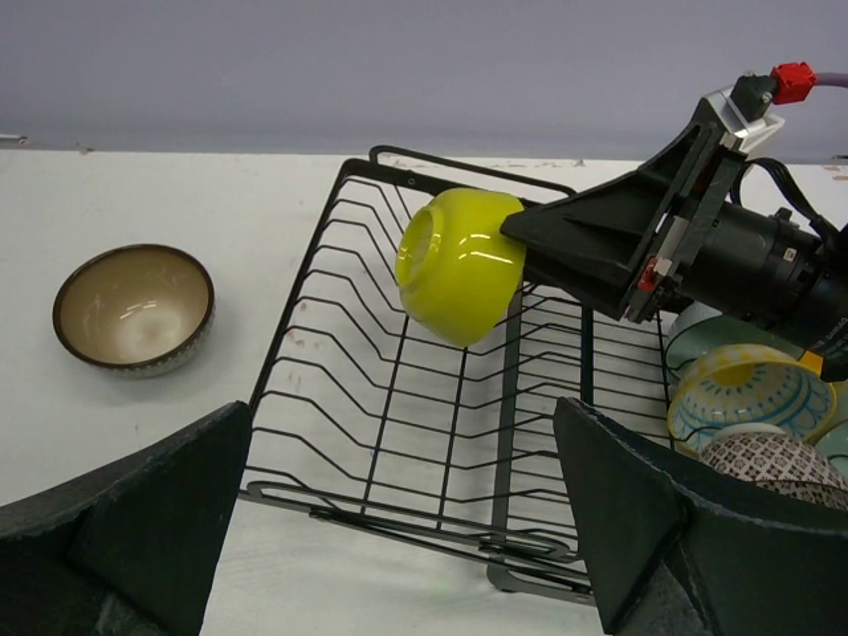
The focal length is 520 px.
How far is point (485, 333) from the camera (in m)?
0.33
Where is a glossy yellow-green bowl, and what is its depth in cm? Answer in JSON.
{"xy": [457, 268], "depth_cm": 31.0}
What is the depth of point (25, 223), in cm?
47.7
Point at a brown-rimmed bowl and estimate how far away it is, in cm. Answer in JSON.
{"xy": [134, 312], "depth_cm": 43.0}
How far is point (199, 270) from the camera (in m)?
0.42
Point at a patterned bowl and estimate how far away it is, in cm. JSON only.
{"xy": [740, 383], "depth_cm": 45.4}
